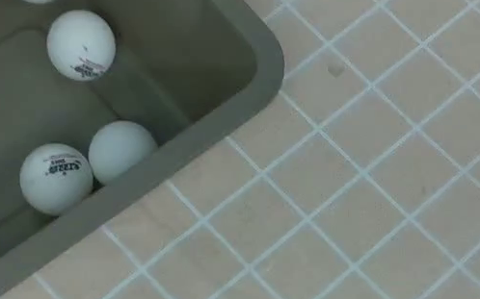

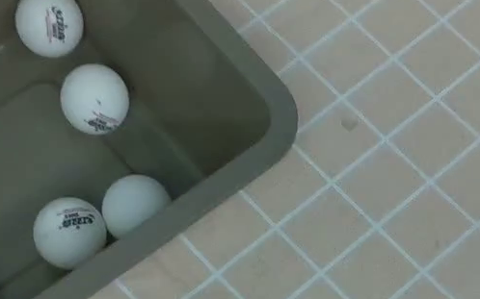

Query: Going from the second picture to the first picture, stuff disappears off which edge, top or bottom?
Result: Top
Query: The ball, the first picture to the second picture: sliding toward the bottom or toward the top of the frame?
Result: Toward the bottom
